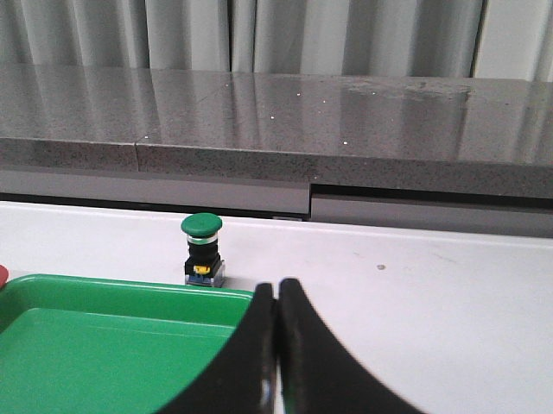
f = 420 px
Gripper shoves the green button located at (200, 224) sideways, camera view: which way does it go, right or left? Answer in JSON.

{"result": "left"}

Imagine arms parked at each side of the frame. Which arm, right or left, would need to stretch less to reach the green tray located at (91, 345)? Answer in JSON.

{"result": "left"}

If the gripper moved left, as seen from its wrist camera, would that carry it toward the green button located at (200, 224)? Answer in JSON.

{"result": "yes"}

